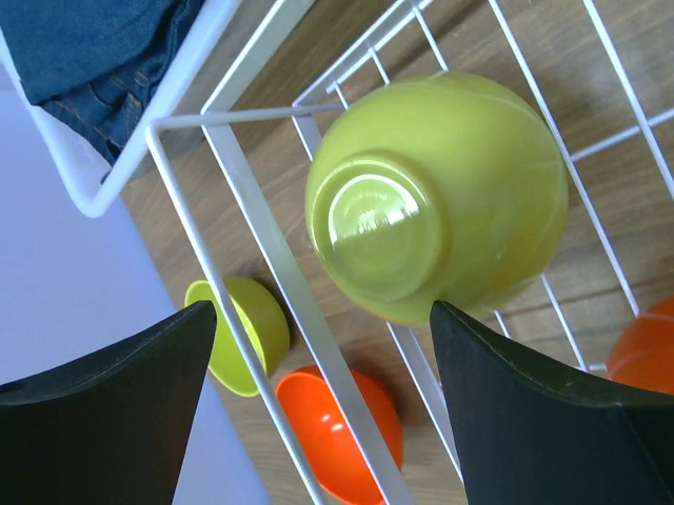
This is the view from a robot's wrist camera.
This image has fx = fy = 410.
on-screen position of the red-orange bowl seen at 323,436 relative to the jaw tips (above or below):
below
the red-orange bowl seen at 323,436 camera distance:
338 millimetres
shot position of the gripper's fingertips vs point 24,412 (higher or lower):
higher
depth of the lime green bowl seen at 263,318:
338 millimetres
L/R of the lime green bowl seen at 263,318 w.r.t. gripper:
left
